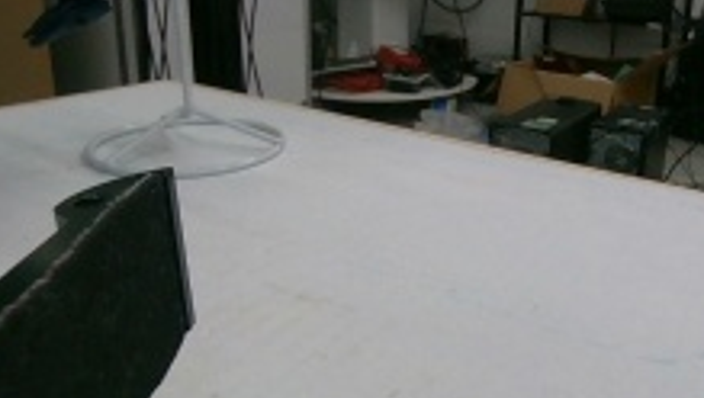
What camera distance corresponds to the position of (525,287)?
0.311m

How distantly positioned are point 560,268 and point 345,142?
242mm

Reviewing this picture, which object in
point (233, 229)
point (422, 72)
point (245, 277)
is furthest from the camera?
point (422, 72)

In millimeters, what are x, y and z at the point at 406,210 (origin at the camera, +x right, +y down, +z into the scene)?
(32, 6, 401)

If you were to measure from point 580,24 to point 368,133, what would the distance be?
9.317 ft

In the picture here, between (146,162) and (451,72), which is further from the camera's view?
(451,72)

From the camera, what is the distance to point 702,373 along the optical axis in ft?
0.800

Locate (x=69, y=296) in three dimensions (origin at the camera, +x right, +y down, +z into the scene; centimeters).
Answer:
(-2.7, 0.9, 7.1)

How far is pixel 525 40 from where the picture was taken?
10.795ft

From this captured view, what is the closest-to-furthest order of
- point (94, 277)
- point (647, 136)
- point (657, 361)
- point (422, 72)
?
point (94, 277) < point (657, 361) < point (647, 136) < point (422, 72)

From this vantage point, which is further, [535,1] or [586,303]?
[535,1]

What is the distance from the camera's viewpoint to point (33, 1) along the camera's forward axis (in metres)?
1.913

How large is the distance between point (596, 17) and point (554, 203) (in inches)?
108.43

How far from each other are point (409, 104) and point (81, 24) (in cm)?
258.5

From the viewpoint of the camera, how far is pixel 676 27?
279.6 centimetres

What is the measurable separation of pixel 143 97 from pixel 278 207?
0.320 meters

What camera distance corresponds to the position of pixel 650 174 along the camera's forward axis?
1.730 m

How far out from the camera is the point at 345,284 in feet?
1.049

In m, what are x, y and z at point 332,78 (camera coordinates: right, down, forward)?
(-0.074, -0.512, 2.970)

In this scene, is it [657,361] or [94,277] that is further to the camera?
[657,361]

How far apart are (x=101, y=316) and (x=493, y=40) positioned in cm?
342.6

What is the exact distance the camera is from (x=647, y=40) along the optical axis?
2.877 metres

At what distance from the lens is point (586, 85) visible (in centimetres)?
236.8
